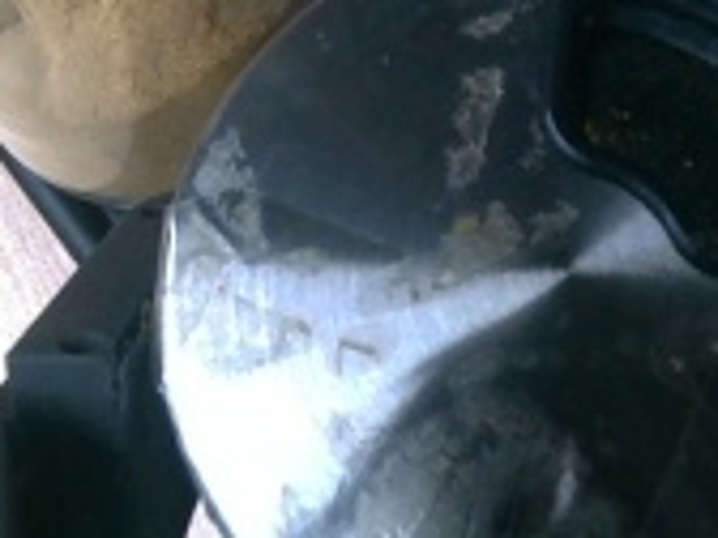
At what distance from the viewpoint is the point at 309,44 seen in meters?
0.07

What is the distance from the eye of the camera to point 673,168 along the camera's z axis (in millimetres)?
69

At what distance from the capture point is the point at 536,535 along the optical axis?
63 millimetres

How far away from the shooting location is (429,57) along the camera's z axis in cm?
7.3

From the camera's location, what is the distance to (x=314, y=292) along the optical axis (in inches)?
2.68

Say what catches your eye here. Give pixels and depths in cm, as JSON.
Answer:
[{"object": "small jar", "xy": [566, 322], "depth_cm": 6.6}]

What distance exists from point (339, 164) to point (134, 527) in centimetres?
3.2

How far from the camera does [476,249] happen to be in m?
0.07

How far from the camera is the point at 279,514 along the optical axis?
0.07 m

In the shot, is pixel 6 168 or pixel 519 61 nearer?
pixel 519 61

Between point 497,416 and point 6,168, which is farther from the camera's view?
point 6,168

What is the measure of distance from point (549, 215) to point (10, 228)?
174 millimetres

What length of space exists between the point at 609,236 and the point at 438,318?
14 millimetres

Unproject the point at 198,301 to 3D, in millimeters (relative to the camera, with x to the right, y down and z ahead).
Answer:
(-12, 2, 69)

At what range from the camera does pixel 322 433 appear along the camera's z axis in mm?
66

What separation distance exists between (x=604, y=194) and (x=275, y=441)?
0.03 m

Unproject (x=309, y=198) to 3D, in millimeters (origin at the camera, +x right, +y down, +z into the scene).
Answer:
(-4, -5, 70)
